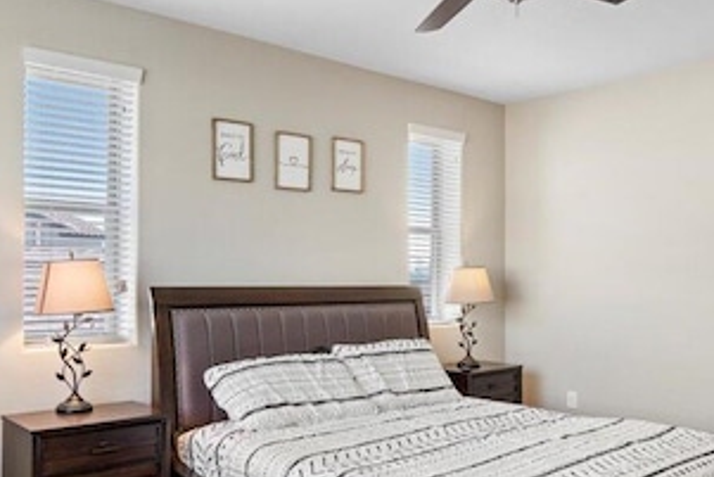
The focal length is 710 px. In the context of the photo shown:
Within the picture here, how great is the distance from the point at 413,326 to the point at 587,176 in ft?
5.93

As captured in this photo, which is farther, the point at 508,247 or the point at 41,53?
the point at 508,247

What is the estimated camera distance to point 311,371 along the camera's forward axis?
12.2 ft

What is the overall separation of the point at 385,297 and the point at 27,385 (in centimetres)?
239

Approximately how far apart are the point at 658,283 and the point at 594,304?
50 centimetres

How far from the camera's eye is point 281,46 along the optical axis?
4482mm

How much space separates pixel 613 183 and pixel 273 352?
9.42 ft

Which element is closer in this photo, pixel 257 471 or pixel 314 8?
pixel 257 471

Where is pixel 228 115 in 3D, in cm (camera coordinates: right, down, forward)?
(-77, -72, 421)

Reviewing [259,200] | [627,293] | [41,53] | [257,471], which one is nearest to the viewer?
[257,471]

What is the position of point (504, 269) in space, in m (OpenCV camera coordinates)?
(1.19, 0.26, 6.00)

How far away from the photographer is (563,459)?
2.85 metres

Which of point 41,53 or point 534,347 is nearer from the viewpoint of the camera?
point 41,53

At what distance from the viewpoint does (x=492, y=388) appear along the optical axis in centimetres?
501

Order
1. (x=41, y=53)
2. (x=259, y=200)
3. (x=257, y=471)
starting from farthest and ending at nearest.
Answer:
(x=259, y=200) → (x=41, y=53) → (x=257, y=471)

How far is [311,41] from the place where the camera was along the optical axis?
440 cm

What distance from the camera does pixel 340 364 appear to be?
385 centimetres

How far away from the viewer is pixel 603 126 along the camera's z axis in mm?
5433

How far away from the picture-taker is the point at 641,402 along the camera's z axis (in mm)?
5142

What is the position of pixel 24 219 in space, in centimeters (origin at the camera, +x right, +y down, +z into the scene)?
(-163, -9, 339)

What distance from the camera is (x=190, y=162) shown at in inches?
158

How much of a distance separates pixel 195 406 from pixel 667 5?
323 centimetres

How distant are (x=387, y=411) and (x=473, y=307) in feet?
6.94
